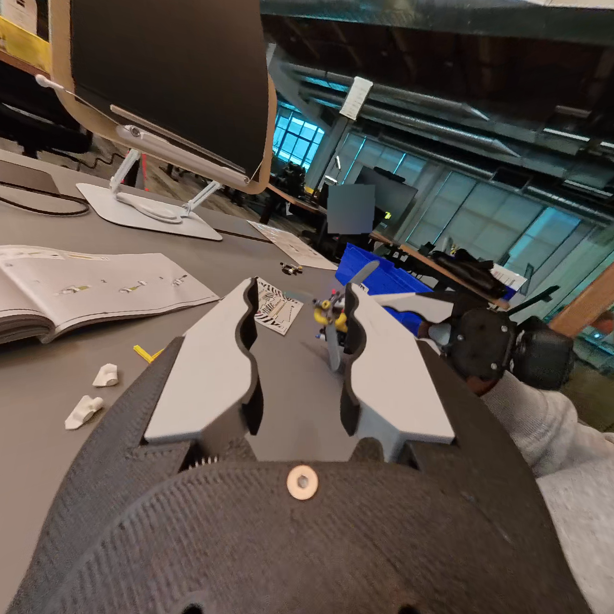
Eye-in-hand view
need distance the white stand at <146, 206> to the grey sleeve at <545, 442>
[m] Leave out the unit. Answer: 0.73
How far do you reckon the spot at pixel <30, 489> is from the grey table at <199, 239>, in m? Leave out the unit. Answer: 0.46
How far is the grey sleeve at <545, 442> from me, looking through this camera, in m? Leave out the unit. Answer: 0.30
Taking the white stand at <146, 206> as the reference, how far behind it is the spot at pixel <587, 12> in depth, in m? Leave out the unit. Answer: 1.19
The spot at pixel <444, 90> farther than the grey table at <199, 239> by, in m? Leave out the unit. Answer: 3.88
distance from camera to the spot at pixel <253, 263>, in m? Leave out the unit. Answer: 0.54
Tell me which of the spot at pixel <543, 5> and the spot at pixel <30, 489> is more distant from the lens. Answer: spot at pixel <543, 5>
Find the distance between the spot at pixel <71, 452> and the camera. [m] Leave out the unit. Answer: 0.15
